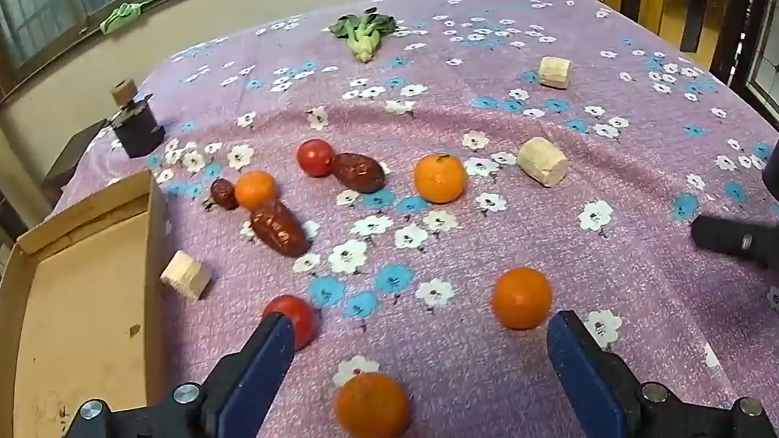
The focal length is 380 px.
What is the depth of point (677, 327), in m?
0.177
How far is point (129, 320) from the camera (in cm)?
20.4
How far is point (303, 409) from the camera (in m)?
0.169
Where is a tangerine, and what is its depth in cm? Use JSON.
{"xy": [521, 294], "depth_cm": 18.2}
